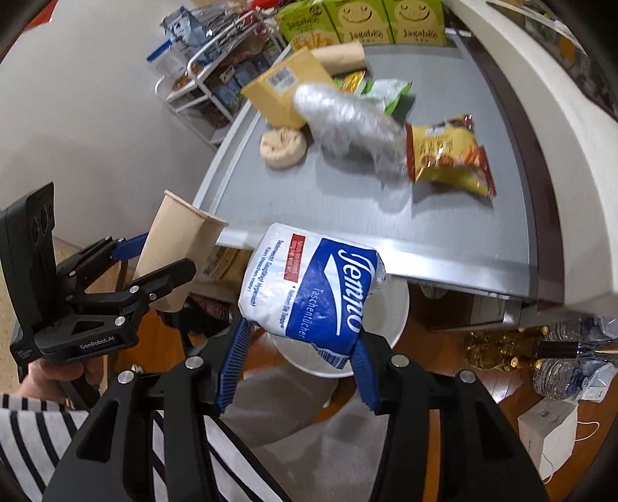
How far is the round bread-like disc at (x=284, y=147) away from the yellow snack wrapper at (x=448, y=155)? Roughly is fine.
17 cm
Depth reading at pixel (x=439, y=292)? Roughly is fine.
74 cm
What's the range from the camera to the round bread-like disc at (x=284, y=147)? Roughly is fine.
24 cm
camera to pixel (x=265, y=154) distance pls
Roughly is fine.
25 cm
